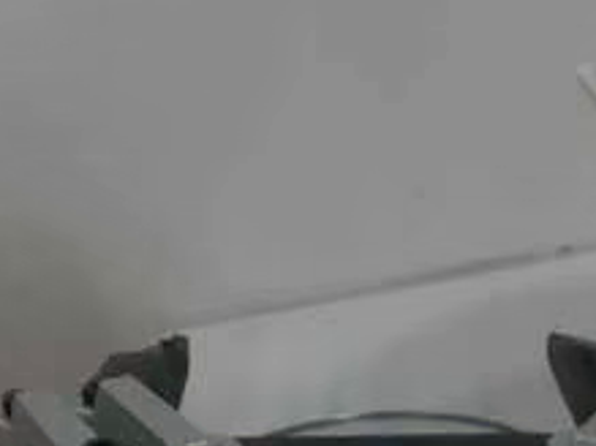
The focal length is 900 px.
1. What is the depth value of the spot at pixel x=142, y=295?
~0.801 m
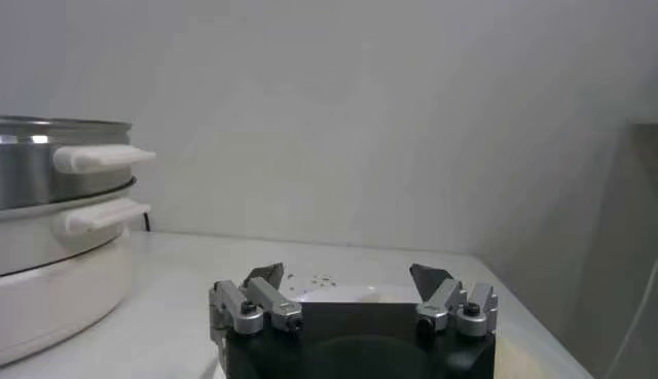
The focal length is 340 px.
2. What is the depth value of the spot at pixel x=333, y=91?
~0.612 m
